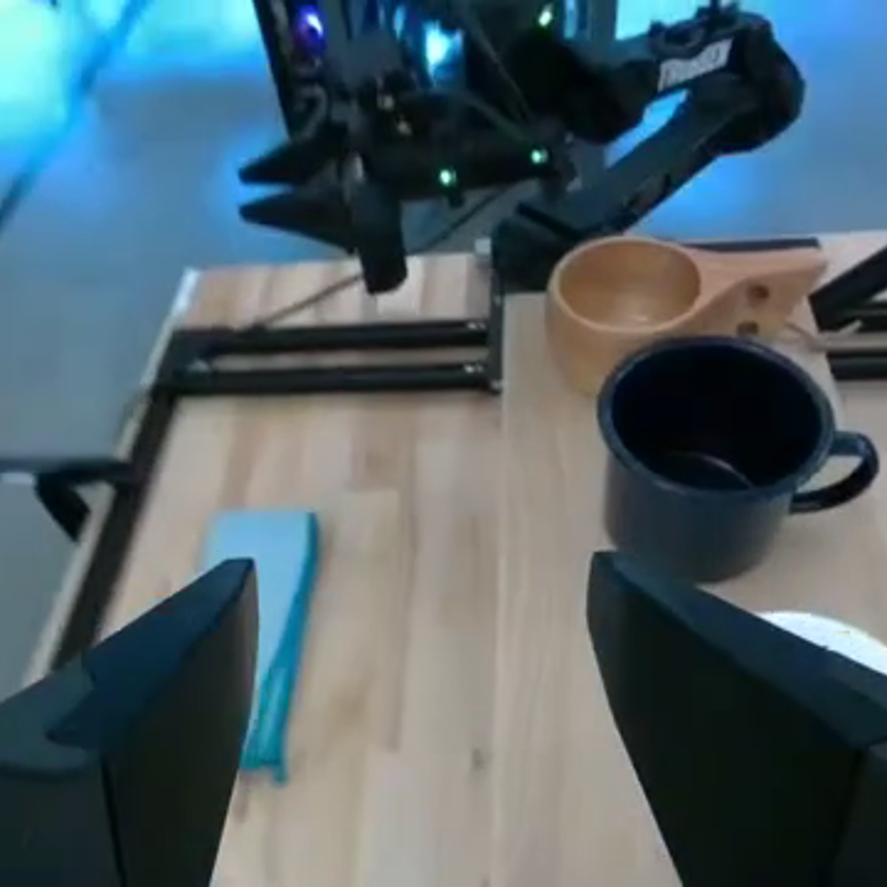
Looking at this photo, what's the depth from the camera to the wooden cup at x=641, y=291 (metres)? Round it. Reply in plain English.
Looking through the camera, the wooden cup at x=641, y=291 is about 0.50 m away.

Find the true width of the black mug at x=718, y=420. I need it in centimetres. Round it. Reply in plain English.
For the black mug at x=718, y=420, the width is 11 cm.

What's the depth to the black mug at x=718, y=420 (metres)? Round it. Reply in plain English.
In this image, the depth of the black mug at x=718, y=420 is roughly 0.41 m.

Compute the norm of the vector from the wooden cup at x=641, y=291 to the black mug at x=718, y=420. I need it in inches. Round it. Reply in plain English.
In the real scene, the wooden cup at x=641, y=291 and the black mug at x=718, y=420 are separated by 5 in, point to point.

